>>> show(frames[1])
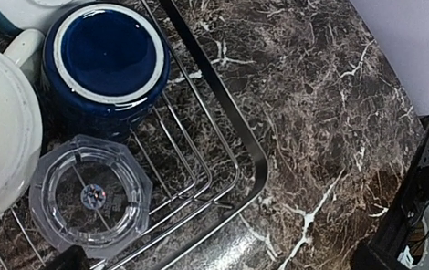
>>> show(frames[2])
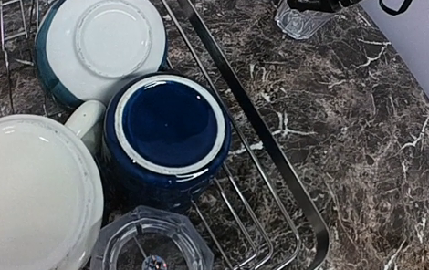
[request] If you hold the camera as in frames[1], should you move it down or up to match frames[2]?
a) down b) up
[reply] b)
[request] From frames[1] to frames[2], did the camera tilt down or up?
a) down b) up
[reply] b)
